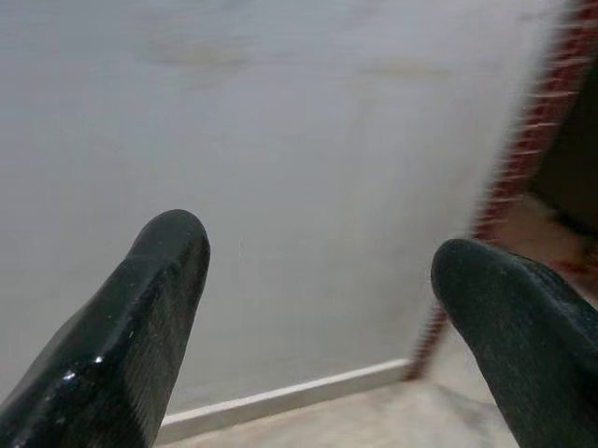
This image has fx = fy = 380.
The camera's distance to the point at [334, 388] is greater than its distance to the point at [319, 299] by 0.179 m.
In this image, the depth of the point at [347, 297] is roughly 0.805 m.
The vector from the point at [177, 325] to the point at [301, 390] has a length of 0.921 m.
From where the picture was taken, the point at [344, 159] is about 0.607 m away.
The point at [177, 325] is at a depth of 0.078 m.
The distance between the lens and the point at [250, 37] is 0.456 m.
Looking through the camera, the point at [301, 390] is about 0.917 m away.
